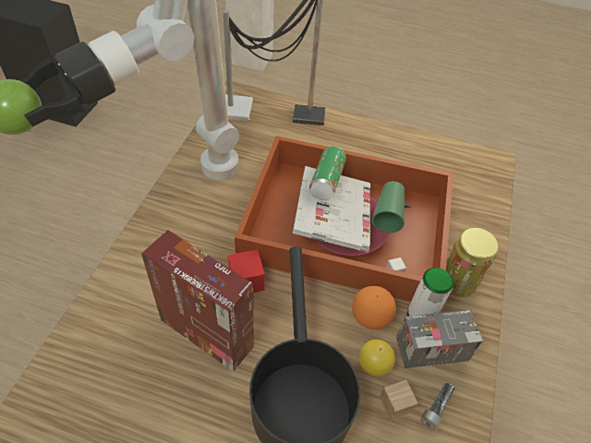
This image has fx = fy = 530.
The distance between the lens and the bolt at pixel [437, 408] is 86.9 centimeters.
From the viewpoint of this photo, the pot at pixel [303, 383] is 90.4 centimeters away.
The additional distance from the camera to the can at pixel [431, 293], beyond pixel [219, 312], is 11.9 centimeters.
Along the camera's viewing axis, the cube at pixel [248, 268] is 98.1 centimeters out.
